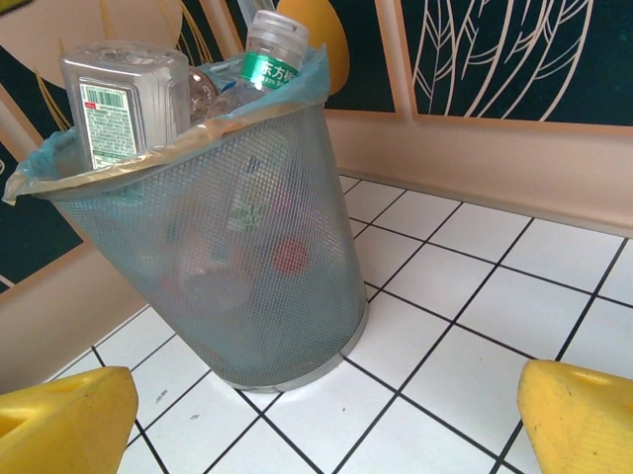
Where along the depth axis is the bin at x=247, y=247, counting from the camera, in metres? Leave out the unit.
0.292
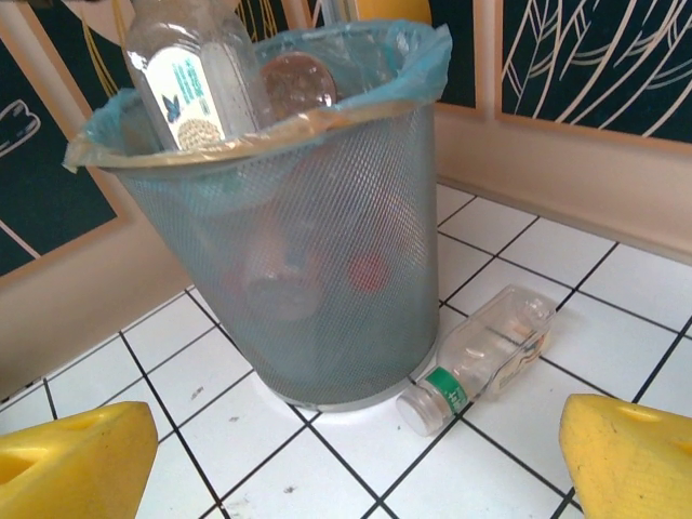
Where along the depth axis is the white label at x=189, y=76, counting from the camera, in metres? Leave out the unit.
0.213
